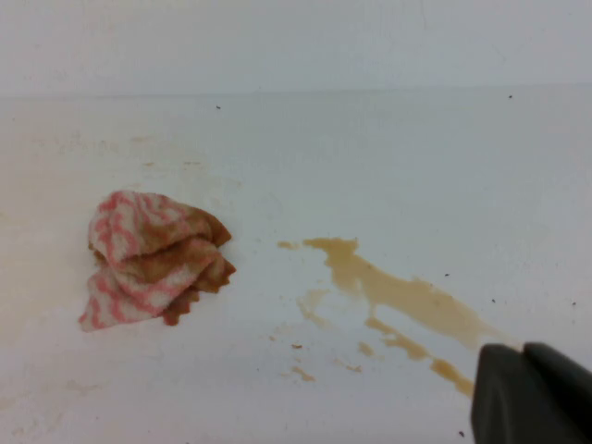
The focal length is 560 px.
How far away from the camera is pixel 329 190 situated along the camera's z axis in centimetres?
47.4

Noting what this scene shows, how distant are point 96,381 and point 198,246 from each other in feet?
0.36

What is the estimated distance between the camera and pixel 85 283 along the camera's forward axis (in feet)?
1.30

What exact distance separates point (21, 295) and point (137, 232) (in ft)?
0.32

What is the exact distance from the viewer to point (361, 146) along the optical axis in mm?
525

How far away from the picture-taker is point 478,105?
0.58m

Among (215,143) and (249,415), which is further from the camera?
(215,143)

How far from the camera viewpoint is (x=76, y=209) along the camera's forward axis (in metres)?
0.46

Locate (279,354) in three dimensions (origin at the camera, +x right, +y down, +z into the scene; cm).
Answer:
(-0.5, 7.8, 34.4)

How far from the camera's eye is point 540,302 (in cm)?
37.5

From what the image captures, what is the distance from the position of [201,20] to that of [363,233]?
26.9 cm

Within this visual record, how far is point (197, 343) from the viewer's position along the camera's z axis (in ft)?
1.16

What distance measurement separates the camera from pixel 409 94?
60.0cm

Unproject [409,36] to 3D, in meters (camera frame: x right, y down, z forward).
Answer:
(0.120, -0.191, 0.558)

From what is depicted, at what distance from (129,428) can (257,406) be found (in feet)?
0.23

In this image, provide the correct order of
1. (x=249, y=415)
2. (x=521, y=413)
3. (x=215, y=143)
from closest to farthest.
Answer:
(x=521, y=413) → (x=249, y=415) → (x=215, y=143)

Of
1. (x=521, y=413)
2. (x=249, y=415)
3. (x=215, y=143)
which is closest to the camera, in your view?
(x=521, y=413)

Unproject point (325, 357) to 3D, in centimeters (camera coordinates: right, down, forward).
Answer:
(2.2, 7.9, 34.3)

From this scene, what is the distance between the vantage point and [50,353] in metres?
0.35

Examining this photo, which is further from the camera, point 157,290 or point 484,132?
point 484,132

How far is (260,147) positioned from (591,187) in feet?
0.94

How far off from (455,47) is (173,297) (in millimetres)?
390
